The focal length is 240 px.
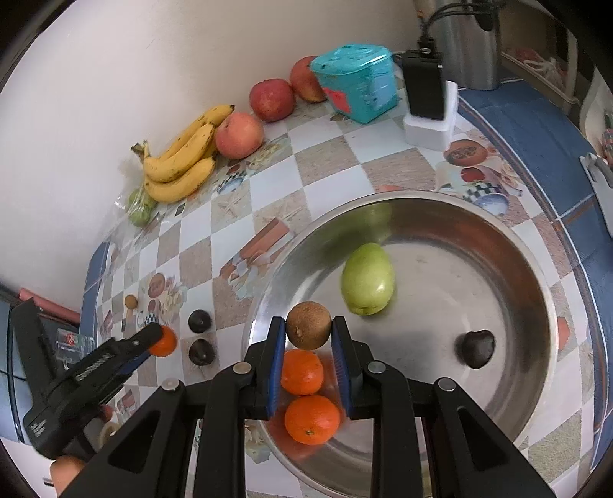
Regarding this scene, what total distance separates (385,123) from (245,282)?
243mm

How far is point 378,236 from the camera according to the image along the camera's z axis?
182 mm

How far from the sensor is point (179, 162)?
303 millimetres

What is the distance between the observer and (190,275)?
27.5cm

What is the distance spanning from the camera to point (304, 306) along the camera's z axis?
0.116m

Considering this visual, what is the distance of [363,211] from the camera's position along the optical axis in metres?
0.173

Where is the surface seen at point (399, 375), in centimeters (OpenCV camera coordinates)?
(3.3, 3.9, 7.0)

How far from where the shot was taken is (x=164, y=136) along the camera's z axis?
1.194ft

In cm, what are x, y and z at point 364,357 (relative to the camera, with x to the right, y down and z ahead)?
(2.3, 3.7, 8.6)

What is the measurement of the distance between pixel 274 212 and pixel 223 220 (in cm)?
7.8

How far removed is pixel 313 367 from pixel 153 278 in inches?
11.85

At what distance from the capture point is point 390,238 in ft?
0.590

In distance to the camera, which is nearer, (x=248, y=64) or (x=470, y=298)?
(x=470, y=298)

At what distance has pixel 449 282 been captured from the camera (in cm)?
15.3

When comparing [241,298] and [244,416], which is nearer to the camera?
[244,416]

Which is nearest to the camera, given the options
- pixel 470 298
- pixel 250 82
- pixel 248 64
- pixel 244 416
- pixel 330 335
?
pixel 244 416

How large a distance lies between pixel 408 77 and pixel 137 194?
492mm

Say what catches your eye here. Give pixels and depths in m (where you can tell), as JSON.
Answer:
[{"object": "brown fruit", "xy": [308, 325], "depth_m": 0.110}, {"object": "steel bowl", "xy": [510, 245]}]
